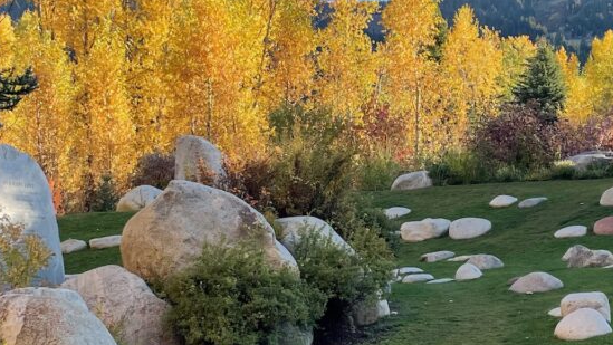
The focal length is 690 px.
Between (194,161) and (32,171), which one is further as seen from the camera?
(194,161)

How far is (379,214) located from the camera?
360 inches

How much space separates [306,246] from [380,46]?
22959 millimetres

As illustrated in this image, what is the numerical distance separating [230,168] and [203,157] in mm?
562

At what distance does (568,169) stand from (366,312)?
946 centimetres

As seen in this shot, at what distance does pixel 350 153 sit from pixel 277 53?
1704 cm

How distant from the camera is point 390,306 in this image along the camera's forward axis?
7505mm

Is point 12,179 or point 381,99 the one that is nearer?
point 12,179

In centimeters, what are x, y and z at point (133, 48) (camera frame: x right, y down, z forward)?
(-610, -442, 2488)

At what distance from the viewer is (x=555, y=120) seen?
22.0 metres

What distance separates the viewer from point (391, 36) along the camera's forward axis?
91.1 feet

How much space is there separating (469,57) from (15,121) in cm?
2635

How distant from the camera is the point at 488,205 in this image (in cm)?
1255

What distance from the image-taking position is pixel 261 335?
5.62 meters

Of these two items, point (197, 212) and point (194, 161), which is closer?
point (197, 212)

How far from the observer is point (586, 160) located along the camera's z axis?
15526mm

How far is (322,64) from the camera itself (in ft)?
88.5

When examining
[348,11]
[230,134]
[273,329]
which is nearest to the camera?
[273,329]

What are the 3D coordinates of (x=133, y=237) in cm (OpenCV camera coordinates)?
(-155, 58, 639)

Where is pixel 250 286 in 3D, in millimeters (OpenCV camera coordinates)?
(-435, 904, 5601)

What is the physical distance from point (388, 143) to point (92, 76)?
32.1ft

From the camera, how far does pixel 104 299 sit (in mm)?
5501

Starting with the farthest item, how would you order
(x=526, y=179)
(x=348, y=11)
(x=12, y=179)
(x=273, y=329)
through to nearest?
(x=348, y=11), (x=526, y=179), (x=12, y=179), (x=273, y=329)
